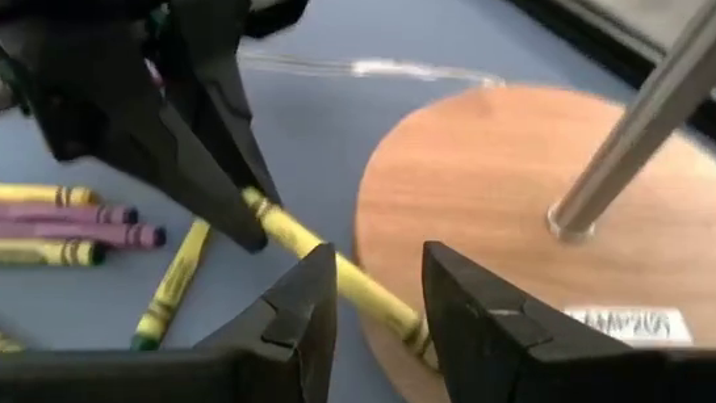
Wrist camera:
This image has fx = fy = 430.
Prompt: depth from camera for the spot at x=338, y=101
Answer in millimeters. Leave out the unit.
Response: 218

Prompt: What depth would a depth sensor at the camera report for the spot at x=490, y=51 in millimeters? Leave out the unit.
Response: 248

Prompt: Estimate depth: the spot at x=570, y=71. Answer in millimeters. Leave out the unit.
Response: 238

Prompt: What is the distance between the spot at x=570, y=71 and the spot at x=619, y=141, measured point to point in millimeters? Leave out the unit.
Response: 152

